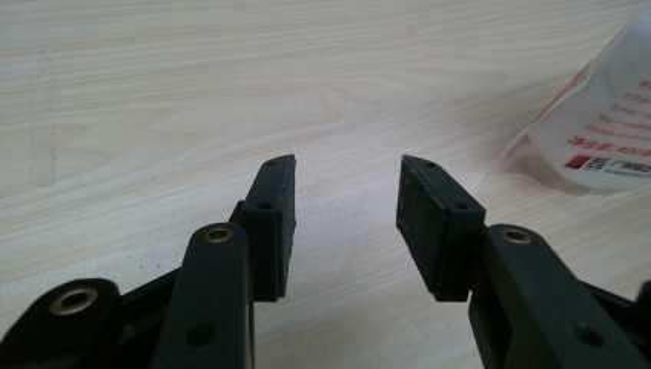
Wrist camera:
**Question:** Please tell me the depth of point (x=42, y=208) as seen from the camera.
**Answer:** From the lens, point (x=42, y=208) is about 13.7 cm away.

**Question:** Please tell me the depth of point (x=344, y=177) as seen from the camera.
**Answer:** From the lens, point (x=344, y=177) is about 16.4 cm away.

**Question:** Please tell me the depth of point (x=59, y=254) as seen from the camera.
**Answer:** From the lens, point (x=59, y=254) is about 12.8 cm away.

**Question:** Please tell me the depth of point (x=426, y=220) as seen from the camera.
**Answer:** From the lens, point (x=426, y=220) is about 8.8 cm away.

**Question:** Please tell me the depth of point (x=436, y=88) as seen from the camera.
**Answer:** From the lens, point (x=436, y=88) is about 20.7 cm away.

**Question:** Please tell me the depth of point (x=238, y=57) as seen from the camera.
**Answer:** From the lens, point (x=238, y=57) is about 19.8 cm away.

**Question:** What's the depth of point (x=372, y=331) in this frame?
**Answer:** The distance from the camera to point (x=372, y=331) is 12.9 cm.

